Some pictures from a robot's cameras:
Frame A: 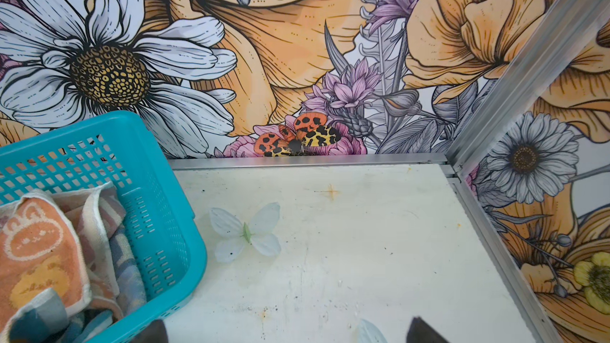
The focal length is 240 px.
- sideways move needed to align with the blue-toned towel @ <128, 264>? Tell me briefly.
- It comes to 0.197 meters to the left.
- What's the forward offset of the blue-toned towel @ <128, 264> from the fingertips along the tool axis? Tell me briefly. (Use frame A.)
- About 0.174 meters along the axis.
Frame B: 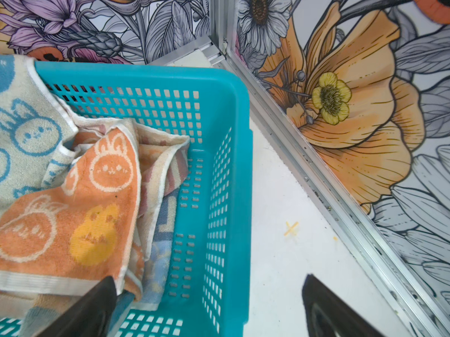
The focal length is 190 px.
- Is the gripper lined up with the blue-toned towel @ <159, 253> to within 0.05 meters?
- no
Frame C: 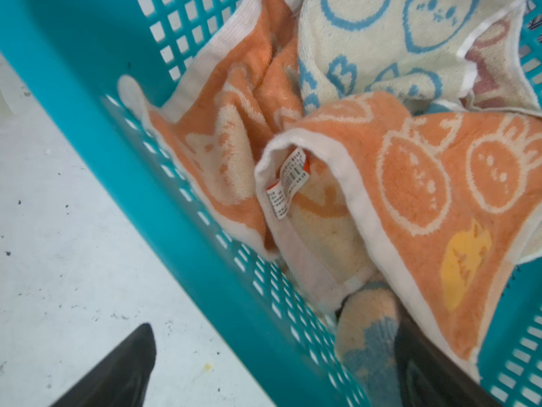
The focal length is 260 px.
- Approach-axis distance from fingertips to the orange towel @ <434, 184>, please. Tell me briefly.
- 0.050 meters or so.
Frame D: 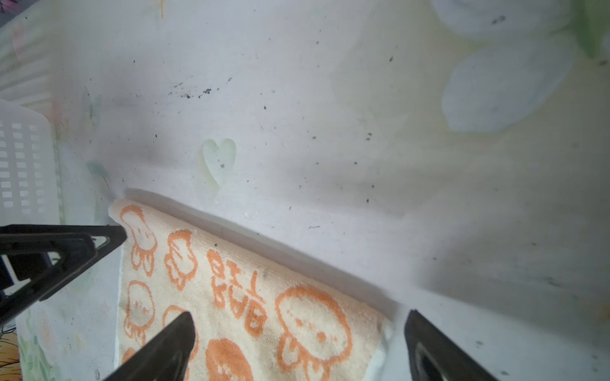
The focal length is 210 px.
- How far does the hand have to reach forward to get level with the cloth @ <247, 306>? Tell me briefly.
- 0.043 meters along the approach axis.
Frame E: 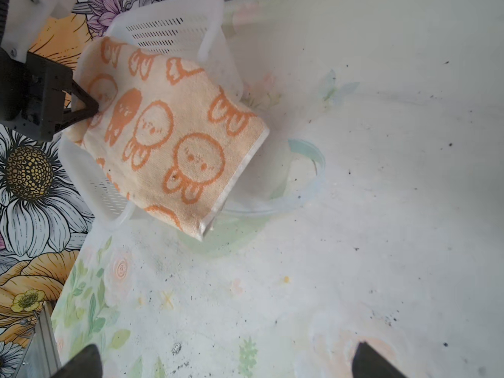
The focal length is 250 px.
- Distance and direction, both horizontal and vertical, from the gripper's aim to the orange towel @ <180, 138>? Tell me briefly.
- Shift 0.045 meters to the left and 0.033 meters up.
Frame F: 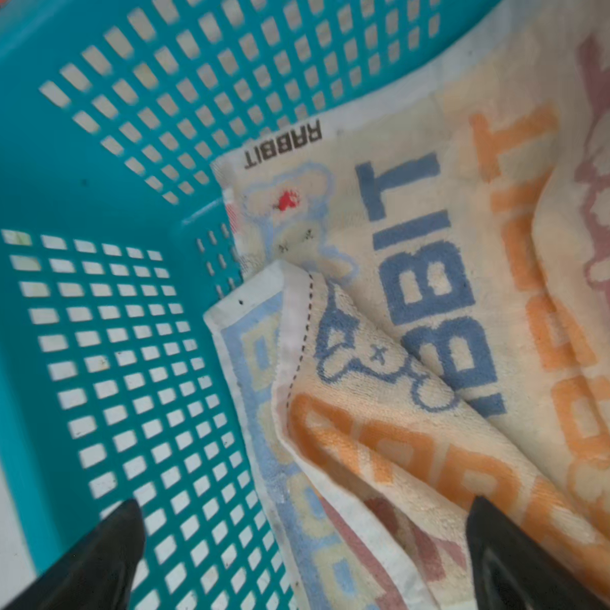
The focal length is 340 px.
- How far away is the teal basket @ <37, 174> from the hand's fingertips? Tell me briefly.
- 0.162 meters.
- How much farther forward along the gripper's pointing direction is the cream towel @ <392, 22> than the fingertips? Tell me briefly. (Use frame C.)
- The cream towel @ <392, 22>: 0.123 meters.
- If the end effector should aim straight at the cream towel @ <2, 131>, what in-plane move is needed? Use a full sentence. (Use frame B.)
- Move 0.227 meters to the left and 0.037 meters up to align with the cream towel @ <2, 131>.
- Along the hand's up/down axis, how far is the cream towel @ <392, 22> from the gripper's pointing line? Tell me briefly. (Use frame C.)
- Approximately 0.101 meters up.
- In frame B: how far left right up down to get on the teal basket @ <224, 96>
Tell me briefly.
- Roughly 0.019 meters to the right and 0.071 meters up.
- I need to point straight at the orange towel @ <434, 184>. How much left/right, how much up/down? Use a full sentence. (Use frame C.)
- Move the gripper 0.078 meters to the right and 0.033 meters up.
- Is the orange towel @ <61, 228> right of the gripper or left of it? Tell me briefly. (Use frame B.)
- Left!
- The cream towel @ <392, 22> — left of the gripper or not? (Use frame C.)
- no
